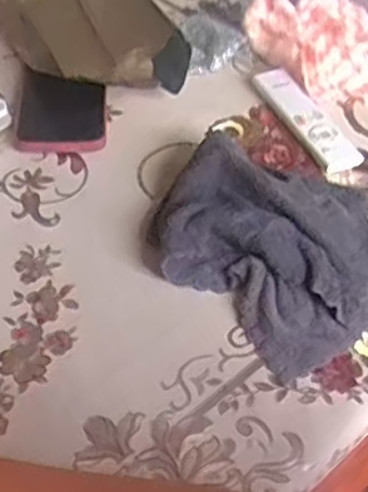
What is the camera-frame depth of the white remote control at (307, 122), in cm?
64.5
